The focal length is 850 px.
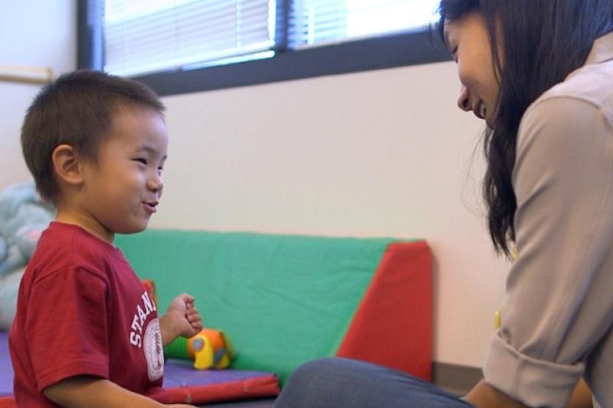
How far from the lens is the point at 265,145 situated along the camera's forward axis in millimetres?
2496

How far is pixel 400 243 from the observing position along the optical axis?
1986 millimetres

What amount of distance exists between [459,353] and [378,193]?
0.45 meters

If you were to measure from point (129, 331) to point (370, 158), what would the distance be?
3.80 feet

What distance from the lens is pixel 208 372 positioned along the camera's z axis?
6.76 ft

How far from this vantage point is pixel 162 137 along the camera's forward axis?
1235mm

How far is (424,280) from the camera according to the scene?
78.9 inches

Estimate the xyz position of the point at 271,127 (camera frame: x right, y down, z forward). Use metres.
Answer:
(-0.10, -0.22, 2.48)

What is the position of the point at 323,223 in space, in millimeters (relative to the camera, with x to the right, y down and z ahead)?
(46, 54, 2291)

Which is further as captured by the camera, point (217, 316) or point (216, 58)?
point (216, 58)

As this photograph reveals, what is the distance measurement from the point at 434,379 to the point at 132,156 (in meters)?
1.11

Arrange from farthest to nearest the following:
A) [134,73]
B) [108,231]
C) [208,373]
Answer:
[134,73]
[208,373]
[108,231]

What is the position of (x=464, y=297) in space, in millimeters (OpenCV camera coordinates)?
(364, 215, 1962)

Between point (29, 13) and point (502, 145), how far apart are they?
2790mm

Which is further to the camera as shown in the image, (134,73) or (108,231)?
(134,73)

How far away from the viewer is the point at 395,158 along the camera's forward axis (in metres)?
2.12

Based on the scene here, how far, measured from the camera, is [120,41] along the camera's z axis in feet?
10.8

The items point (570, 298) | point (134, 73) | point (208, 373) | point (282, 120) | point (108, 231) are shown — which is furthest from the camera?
point (134, 73)

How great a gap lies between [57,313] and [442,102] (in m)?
1.21

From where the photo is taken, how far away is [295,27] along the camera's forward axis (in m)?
2.52

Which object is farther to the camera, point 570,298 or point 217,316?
point 217,316

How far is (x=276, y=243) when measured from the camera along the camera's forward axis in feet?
7.43

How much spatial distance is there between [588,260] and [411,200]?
50.1 inches
